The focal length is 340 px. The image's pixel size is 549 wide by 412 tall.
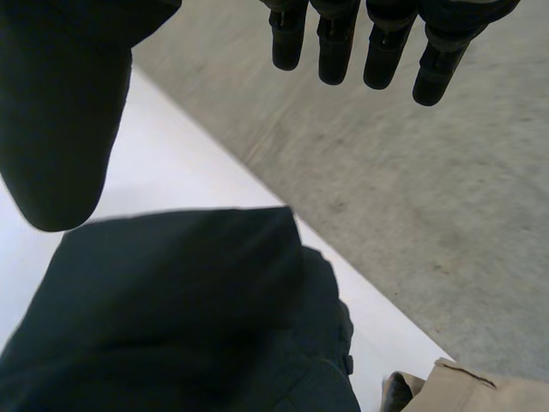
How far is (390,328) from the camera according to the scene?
1.808 feet

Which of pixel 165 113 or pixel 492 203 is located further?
pixel 165 113

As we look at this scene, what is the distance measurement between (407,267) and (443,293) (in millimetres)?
76

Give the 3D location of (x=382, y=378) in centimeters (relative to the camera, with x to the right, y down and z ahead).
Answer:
(14.0, 22.2, 42.5)

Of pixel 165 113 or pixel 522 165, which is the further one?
pixel 165 113

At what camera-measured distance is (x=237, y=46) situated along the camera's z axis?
694 millimetres

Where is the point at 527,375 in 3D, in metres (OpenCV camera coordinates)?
(0.426, 0.286, 0.556)

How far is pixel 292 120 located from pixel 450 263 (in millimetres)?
389

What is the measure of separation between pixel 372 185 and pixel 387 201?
38 mm

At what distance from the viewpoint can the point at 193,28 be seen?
731 millimetres

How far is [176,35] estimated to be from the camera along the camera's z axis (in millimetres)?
752

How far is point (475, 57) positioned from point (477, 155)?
15.5cm

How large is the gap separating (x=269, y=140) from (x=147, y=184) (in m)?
0.271

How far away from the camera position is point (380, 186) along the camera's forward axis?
0.617 m

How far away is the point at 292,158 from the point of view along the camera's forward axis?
681mm

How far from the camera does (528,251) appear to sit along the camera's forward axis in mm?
533

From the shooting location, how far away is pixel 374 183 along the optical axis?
62.1 centimetres

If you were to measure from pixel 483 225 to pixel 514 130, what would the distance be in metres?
0.155

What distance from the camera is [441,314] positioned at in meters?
0.605

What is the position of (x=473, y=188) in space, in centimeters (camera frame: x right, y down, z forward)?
(33.3, -2.4, 55.4)
